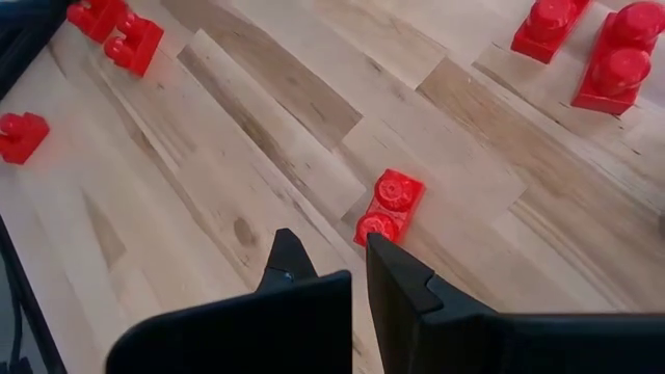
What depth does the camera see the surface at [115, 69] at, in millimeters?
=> 419 millimeters
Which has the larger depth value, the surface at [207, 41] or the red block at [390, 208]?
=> the surface at [207, 41]
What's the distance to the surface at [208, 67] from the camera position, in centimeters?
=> 36.8 centimeters
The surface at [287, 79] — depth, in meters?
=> 0.330 meters
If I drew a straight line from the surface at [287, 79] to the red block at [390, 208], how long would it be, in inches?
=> 6.8 inches
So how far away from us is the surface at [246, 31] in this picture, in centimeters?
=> 36.0 centimeters
